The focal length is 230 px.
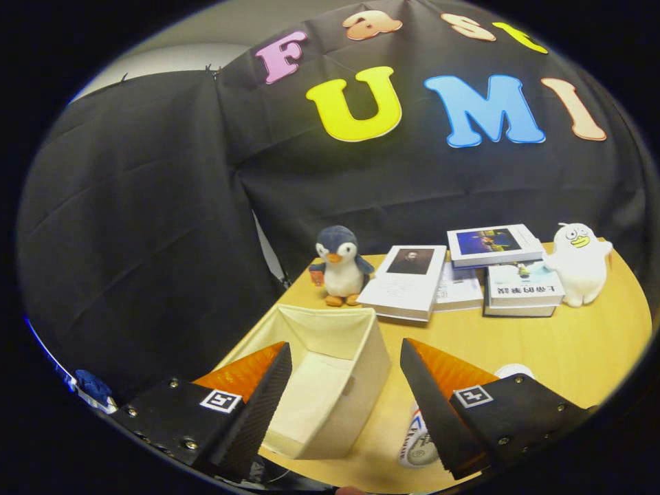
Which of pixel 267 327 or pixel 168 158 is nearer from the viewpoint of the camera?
pixel 267 327

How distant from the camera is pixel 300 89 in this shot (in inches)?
26.76

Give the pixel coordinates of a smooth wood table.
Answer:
(557, 344)

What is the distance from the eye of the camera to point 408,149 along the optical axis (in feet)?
2.187

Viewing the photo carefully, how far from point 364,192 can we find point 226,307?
78.8cm

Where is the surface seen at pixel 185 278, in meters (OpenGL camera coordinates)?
(-0.566, -0.132, -0.742)

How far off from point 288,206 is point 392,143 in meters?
0.540

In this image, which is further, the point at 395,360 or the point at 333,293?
the point at 333,293

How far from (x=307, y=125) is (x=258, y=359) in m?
0.897

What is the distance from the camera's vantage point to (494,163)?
0.545 m

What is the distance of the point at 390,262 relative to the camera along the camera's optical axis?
1.966ft

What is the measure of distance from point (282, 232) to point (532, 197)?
107.9 cm

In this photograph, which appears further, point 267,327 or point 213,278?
point 213,278

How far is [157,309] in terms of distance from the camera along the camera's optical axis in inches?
24.39

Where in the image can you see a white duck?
[578,261]

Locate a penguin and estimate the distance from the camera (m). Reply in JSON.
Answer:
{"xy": [341, 265], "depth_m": 0.555}

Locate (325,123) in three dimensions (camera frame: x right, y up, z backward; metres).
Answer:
(-0.024, 0.535, -0.729)

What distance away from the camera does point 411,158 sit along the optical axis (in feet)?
2.227

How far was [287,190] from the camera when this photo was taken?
94.5 cm

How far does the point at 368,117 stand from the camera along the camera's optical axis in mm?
661
